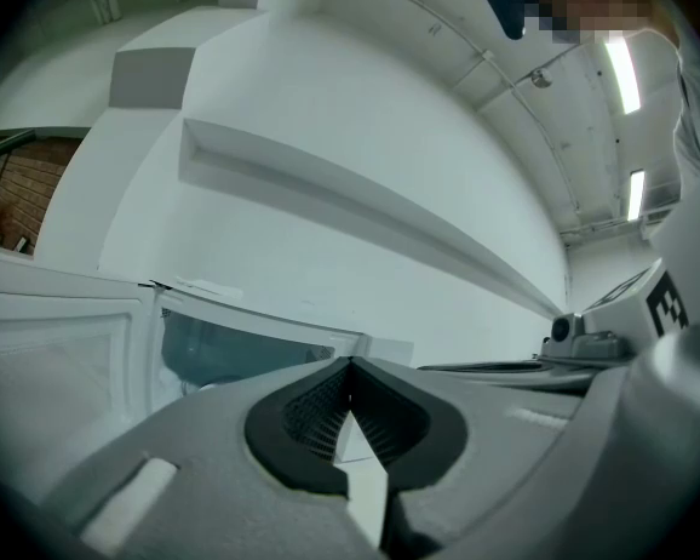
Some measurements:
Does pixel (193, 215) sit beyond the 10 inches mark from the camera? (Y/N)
Y

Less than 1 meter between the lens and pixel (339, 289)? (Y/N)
Y

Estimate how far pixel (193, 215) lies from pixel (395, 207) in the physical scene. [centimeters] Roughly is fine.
I get 76 centimeters.

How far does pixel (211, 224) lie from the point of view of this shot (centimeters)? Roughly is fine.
51 centimeters.

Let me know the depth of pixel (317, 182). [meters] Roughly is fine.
Maybe 0.65 meters.

